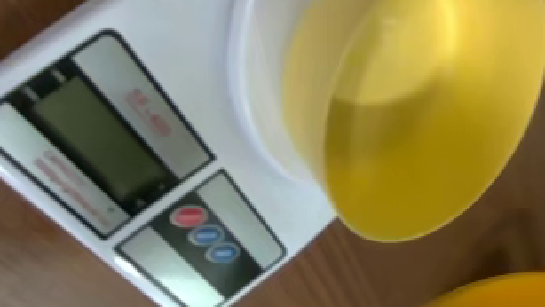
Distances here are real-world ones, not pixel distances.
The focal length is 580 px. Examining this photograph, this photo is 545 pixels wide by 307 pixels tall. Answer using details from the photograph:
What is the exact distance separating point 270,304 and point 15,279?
13.9 centimetres

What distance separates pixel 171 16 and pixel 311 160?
7.0 cm

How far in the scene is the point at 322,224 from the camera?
297 mm

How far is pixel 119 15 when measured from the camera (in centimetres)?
20.6

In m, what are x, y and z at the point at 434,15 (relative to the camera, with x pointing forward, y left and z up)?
(0.250, -0.070, 0.060)

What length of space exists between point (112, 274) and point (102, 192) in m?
0.055

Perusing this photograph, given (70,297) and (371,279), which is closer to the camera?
(70,297)

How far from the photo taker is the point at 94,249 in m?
0.244

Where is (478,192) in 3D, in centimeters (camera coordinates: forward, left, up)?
(25.1, -9.3, -1.7)

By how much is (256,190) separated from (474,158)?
0.101 metres

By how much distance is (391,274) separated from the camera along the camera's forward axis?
0.389 metres

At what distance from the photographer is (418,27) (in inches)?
9.85

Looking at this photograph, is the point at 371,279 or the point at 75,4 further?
the point at 371,279

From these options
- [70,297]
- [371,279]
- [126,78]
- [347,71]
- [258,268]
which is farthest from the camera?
[371,279]

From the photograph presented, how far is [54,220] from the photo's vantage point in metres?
0.246

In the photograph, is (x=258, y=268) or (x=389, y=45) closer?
(x=389, y=45)

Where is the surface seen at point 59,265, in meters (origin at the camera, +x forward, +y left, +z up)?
(0.255, 0.088, -0.048)

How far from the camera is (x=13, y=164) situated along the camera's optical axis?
0.701 feet

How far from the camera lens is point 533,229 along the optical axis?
0.483 meters

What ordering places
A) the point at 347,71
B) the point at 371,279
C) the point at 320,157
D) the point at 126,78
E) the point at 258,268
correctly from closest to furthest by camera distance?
the point at 320,157 → the point at 126,78 → the point at 347,71 → the point at 258,268 → the point at 371,279

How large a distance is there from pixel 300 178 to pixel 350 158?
0.94 inches

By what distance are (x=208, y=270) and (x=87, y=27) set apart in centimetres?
12.3

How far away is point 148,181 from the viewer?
0.240m
